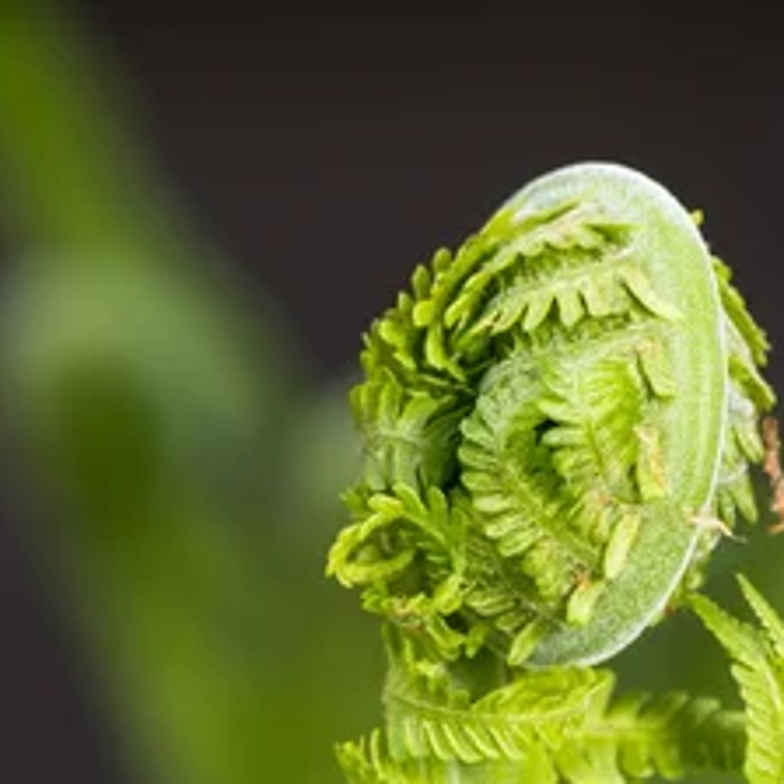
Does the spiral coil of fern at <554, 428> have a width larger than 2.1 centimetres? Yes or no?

Yes

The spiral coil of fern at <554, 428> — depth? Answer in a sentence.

The spiral coil of fern at <554, 428> sits 27.2 centimetres from the camera.

